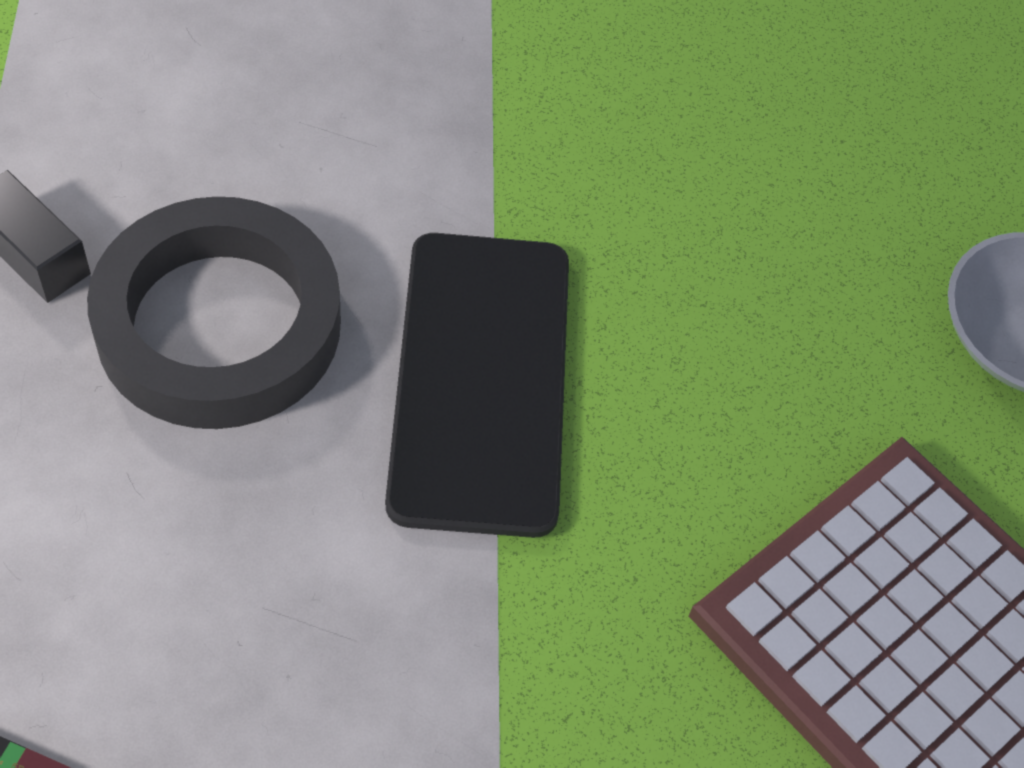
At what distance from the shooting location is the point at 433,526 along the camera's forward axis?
25.53 inches

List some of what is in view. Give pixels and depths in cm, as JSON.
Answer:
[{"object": "phone", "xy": [480, 387], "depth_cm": 68.2}]

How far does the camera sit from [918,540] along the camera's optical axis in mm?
649

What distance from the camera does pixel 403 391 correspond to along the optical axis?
67.8 cm

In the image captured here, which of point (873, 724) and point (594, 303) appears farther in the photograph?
point (594, 303)

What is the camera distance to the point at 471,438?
0.67 meters

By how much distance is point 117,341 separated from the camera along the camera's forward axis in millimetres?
663

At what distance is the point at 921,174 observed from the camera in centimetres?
77.8

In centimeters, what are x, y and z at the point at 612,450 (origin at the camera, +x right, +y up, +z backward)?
(4.4, -2.9, -68.0)

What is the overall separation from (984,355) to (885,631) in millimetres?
160

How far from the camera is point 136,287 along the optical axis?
0.69 meters

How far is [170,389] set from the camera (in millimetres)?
652

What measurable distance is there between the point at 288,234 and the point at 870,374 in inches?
10.81

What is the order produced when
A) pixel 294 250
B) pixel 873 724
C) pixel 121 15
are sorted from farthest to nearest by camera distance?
pixel 121 15
pixel 294 250
pixel 873 724

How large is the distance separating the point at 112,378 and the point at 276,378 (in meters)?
0.07

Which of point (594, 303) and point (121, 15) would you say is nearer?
point (594, 303)

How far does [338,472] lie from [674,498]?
0.15 meters

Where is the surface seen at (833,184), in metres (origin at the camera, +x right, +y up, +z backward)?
(0.161, 0.100, -0.771)
